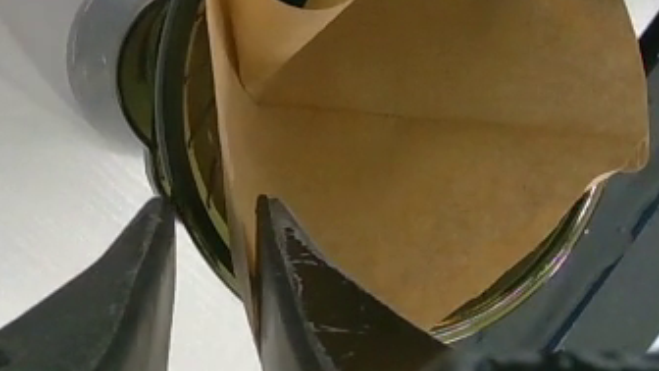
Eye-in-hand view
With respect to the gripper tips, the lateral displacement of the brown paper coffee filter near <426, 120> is 4.6cm to the right.
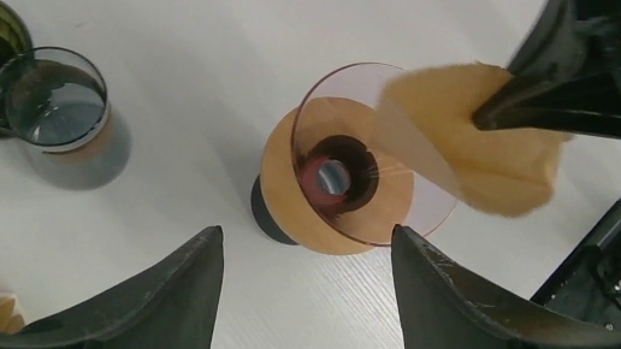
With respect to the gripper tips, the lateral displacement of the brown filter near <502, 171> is 10.6cm to the right.
